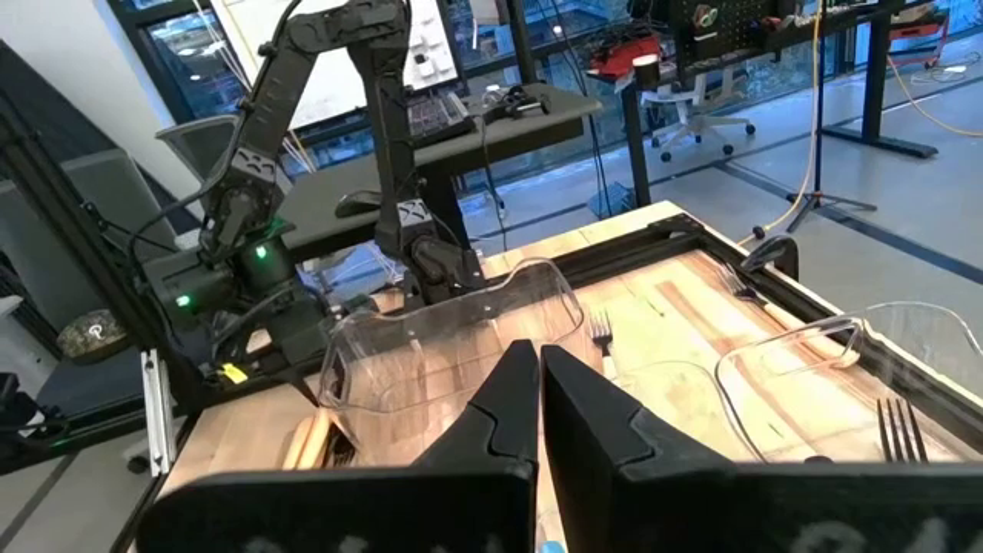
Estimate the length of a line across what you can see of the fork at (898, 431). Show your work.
True span ≈ 2.8 cm
Edge pixels: (881, 436), (917, 427)
Span in the image = √((917 − 881)² + (436 − 427)²) = 37 px
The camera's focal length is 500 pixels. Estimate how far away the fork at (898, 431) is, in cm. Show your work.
Distance from the camera = focal length × true span ÷ span in the image = 500 × 2.8 ÷ 37 = 37.8 cm
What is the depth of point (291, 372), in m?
0.558
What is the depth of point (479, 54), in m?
3.346
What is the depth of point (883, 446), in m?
0.379
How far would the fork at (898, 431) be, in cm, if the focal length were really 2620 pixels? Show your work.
Distance from the camera = focal length × true span ÷ span in the image = 2620 × 2.8 ÷ 37 = 198.3 cm
